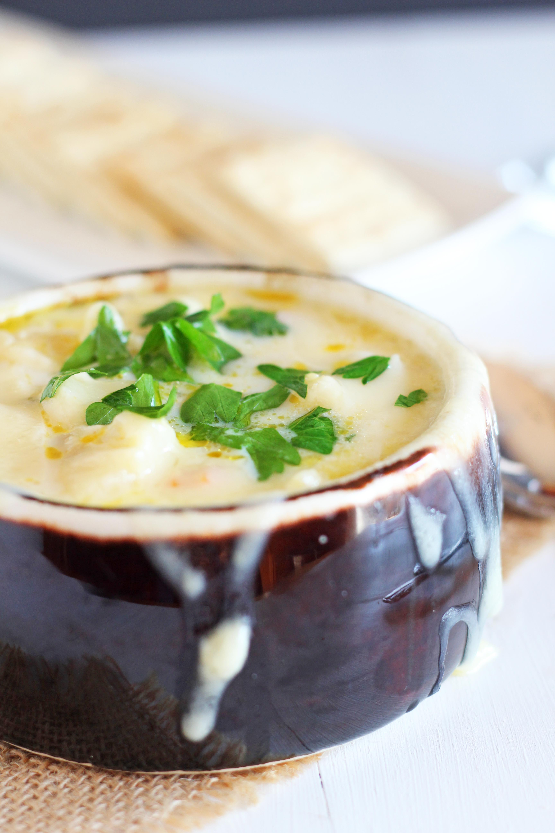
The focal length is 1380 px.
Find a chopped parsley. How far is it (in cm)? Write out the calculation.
Pixel: (255, 446)
Endpoints: (193, 426), (299, 461)
Size in pixels = sqrt((299 - 193)^2 + (461 - 426)^2) = 112 px
Physical size ≈ 2.3 cm
Distance = focal length * physical size / size in pixels = 1380 * 2.3 / 112 = 28.3 cm
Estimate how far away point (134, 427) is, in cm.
27.6
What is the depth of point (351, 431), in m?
0.29
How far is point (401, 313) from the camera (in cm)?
33.1
